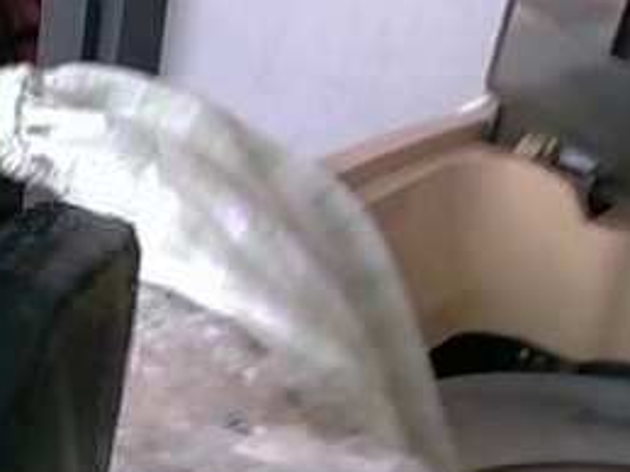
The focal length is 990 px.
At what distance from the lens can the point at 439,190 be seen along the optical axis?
0.418 m

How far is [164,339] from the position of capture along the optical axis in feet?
0.774

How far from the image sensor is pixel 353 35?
0.713 m

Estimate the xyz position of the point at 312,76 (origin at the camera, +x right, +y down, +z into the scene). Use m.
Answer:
(-0.001, -0.122, 0.739)

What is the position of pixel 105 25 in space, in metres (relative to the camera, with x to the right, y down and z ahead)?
(-0.165, -0.168, 0.775)

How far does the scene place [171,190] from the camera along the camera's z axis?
10.66 inches

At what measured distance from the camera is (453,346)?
48.6 cm

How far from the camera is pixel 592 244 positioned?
455 millimetres

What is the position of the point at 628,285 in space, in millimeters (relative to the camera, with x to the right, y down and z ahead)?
(146, 22, 457)

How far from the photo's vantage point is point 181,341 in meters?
0.236

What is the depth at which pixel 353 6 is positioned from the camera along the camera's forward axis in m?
0.707

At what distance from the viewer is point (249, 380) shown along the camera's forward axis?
0.749 feet

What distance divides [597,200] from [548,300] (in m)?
0.053
